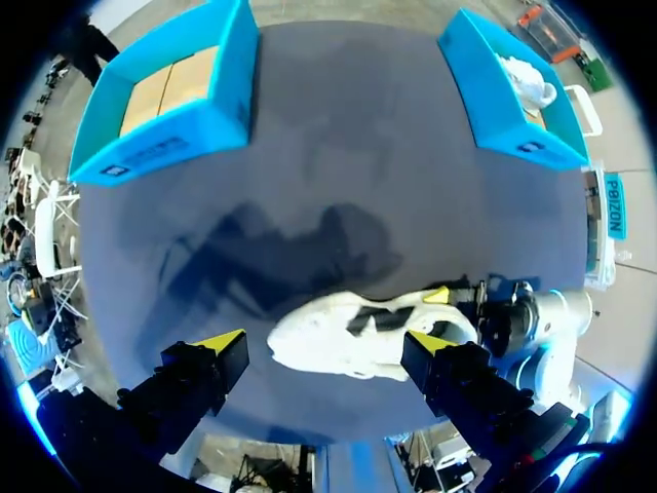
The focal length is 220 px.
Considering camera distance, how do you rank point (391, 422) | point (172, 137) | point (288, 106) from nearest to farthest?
point (172, 137), point (288, 106), point (391, 422)

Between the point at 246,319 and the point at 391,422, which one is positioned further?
the point at 391,422

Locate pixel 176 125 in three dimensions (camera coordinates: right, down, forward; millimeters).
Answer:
(-184, -153, 183)

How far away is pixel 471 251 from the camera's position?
0.323 m

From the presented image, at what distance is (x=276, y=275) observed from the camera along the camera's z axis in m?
0.320

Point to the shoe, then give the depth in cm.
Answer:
(349, 333), 25.6 cm

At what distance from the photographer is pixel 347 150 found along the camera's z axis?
30.2 centimetres

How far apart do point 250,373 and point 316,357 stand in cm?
17.2

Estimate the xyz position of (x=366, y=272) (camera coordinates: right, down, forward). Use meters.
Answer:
(0.061, 0.032, 0.322)

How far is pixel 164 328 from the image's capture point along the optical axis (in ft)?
1.071

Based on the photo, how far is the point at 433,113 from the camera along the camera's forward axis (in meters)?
0.296

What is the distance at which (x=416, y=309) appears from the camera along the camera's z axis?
0.266m

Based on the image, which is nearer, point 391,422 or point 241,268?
point 241,268

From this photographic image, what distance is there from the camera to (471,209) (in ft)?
1.035

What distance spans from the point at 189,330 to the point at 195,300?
0.223ft

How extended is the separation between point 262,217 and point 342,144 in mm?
164

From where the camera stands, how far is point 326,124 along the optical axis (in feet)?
0.973

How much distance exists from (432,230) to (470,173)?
13.9cm
